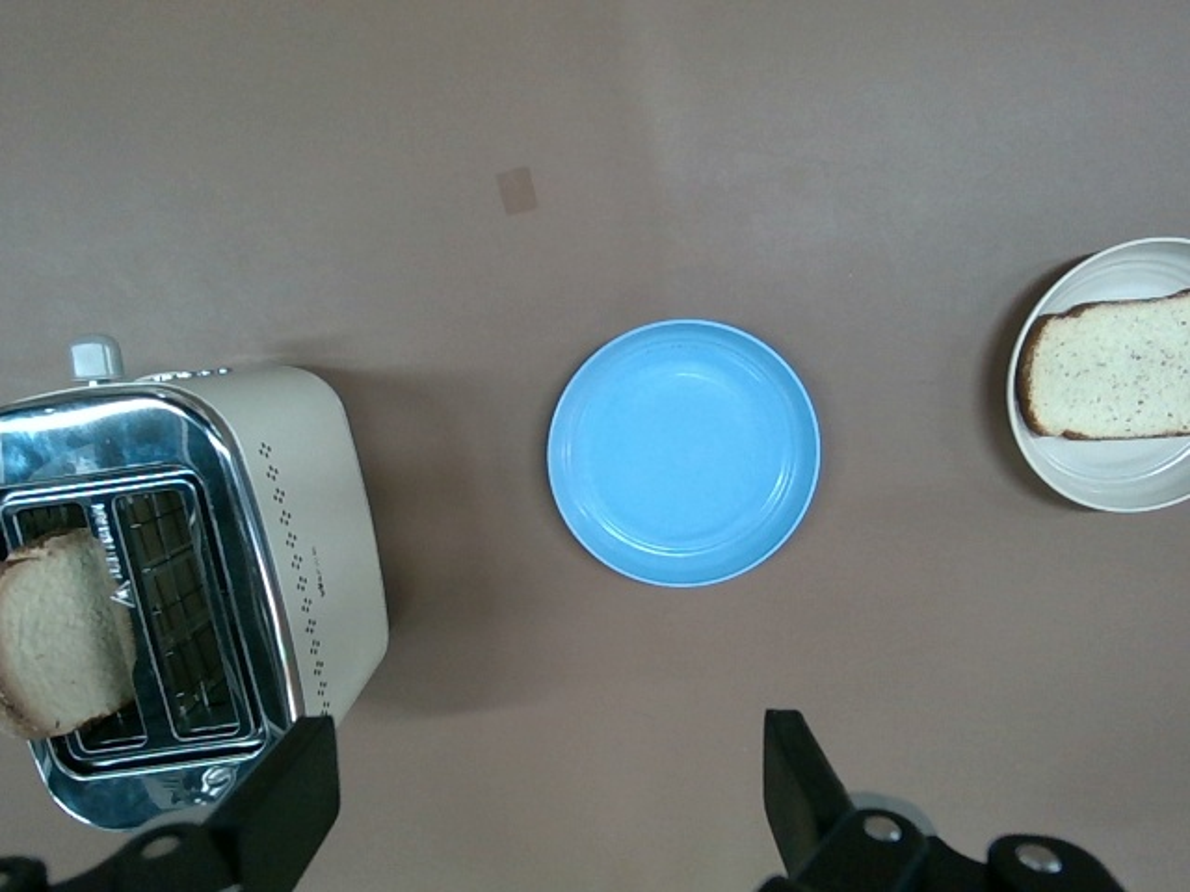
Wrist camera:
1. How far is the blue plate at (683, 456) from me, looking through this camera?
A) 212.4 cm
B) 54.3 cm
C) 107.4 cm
B)
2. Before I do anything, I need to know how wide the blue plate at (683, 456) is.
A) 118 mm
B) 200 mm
B)
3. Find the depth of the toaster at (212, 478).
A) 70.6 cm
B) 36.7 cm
B)
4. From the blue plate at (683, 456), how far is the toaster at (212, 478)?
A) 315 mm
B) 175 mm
A)
